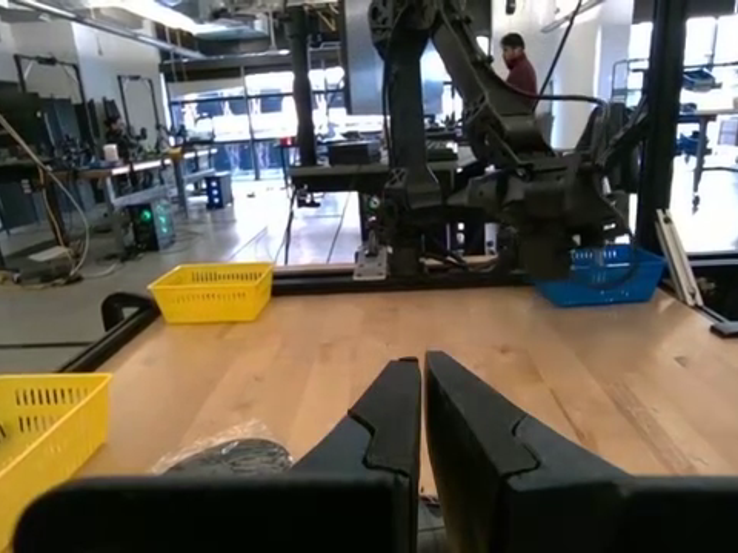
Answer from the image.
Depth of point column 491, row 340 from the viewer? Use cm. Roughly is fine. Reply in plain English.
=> Relative to the camera, point column 491, row 340 sits at a depth of 56 cm.
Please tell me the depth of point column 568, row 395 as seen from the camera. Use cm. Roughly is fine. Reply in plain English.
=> From where the picture was taken, point column 568, row 395 is about 44 cm away.
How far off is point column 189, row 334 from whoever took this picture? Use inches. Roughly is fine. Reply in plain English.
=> The camera sees point column 189, row 334 at a depth of 25 in.
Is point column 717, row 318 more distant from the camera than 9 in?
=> yep
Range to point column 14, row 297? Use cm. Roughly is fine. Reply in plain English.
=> The camera sees point column 14, row 297 at a depth of 353 cm.
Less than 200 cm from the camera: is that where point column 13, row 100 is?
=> nope
